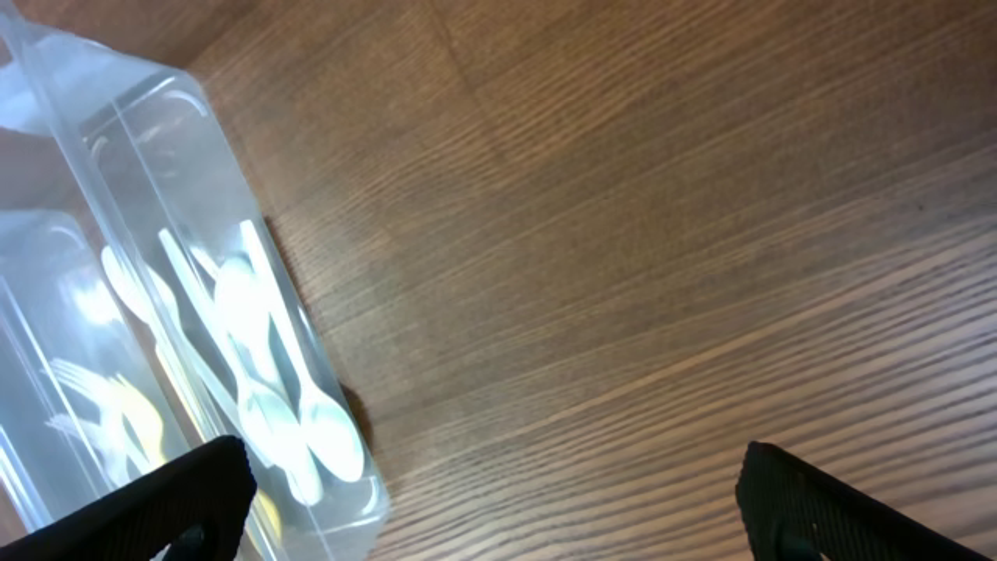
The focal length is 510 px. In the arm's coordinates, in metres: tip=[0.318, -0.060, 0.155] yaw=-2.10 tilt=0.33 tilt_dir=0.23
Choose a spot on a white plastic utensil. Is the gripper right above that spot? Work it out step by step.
White plastic utensil: pixel (327, 423)
Going straight down, the gripper lands at: (571, 286)
Offset right in the image ~ -0.144 m
Offset up in the image ~ -0.093 m
Image right, in the arm's axes = (cos(yaw), sin(yaw)) = (cos(-2.10), sin(-2.10)) = (-0.505, -0.863)
Image up, in the arm's axes = (-sin(yaw), cos(yaw)) = (0.863, -0.505)
Move = offset right * image right + offset up * image up = -0.144 * (-0.505, -0.863) + (-0.093) * (0.863, -0.505) = (-0.008, 0.171) m
New position = tip + move = (0.318, -0.060) + (-0.008, 0.171) = (0.310, 0.111) m
Distance to move = sqrt((-0.008)**2 + 0.171**2) = 0.171 m
Lined up (within 0.02 m)? 0.171 >= 0.02, so no
